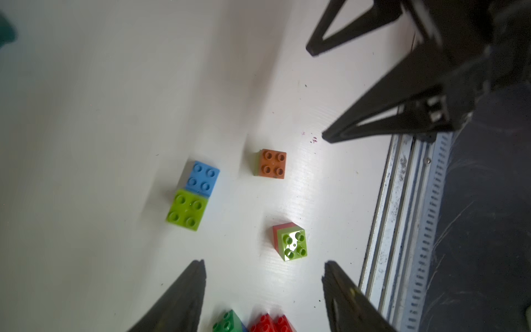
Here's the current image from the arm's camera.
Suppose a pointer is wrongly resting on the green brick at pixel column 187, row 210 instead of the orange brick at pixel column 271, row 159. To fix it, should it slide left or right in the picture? right
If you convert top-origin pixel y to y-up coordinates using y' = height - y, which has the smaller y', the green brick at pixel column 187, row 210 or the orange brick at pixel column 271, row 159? the green brick
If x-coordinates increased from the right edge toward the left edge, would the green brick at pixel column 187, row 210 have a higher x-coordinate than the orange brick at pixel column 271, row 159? yes
